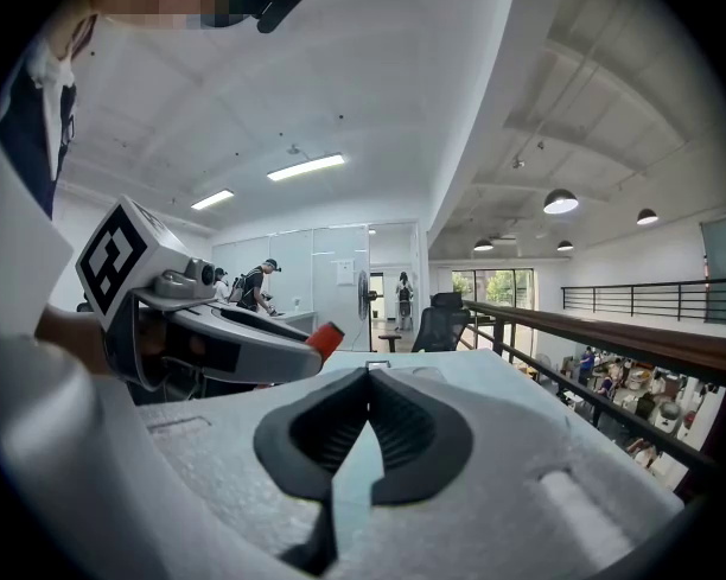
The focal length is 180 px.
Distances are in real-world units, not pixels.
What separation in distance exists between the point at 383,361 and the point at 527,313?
0.72 meters

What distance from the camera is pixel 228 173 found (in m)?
2.79

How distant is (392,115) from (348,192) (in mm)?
1614

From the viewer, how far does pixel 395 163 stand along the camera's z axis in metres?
2.75

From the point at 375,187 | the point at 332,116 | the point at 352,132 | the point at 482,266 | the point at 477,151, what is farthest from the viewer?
the point at 482,266

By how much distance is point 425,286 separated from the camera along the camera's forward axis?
116.21 inches

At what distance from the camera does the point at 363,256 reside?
3205 millimetres

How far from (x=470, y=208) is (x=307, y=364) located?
17.543 ft

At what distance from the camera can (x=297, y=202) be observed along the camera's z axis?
344.6cm

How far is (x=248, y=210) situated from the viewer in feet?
12.10

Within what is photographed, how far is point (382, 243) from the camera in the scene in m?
4.54

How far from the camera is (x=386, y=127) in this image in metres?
2.08

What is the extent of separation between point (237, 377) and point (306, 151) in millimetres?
3537

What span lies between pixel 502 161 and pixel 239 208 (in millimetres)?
5912

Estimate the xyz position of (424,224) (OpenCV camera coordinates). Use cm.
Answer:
(108.2, -115.1, 296.3)

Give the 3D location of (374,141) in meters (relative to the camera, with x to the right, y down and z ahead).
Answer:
(0.175, -2.349, 2.337)

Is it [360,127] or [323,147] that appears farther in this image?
[323,147]

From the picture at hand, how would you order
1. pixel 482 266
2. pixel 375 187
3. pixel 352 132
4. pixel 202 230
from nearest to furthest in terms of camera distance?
pixel 352 132, pixel 375 187, pixel 202 230, pixel 482 266

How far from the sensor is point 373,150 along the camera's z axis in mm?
2496

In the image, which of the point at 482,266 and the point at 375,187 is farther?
the point at 482,266

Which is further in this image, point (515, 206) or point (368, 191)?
point (515, 206)

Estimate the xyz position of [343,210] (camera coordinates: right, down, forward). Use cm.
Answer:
(-37.8, -152.4, 324.4)

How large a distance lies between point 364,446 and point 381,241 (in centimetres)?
450.1
